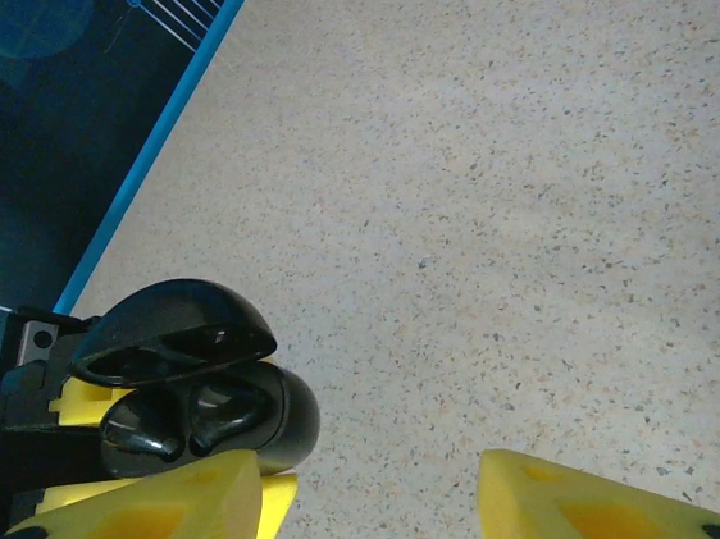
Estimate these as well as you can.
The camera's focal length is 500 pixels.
1. How much distance separates the camera from the spot at pixel (427, 272) (centimeters)? A rough figure will do. Tell me briefly.
Looks like 32 centimeters.
2. How much distance separates the camera from the spot at pixel (174, 263) (centimeters)? A rough figure will do. Tell me briefly.
Looks like 51 centimeters.
3. How much distance separates the camera from the spot at pixel (246, 211) (centimeters)? A rough figure will do. Tell me briefly.
Looks like 47 centimeters.
4. How much distance separates the camera from the spot at pixel (358, 437) (centimeters)? A rough figure will do. Tell me briefly.
Looks like 30 centimeters.
5. How much distance separates the camera from the spot at pixel (456, 369) (centimeters)? A rough figure will do. Tell me briefly.
Looks like 28 centimeters.
